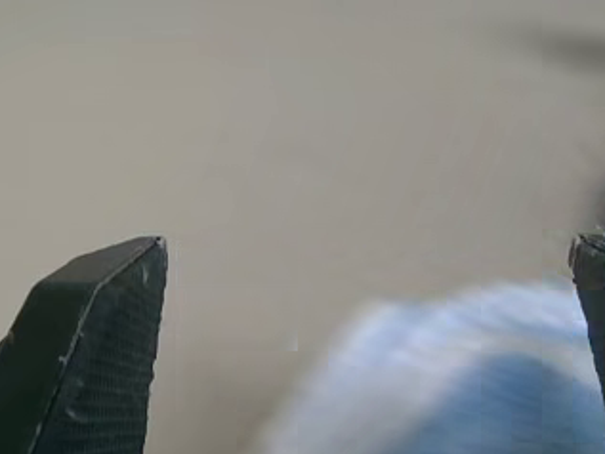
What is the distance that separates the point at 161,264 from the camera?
0.345ft

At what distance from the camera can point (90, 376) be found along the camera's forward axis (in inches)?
2.91

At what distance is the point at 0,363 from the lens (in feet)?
0.230

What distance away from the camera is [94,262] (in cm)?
9.0

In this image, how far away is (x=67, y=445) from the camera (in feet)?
0.223

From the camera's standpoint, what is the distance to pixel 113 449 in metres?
0.079

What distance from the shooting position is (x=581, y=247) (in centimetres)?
10.5

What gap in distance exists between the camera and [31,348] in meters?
0.071

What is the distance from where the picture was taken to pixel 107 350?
0.261ft

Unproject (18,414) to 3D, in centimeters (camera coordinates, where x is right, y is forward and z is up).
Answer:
(-2.4, 6.5, -1.6)
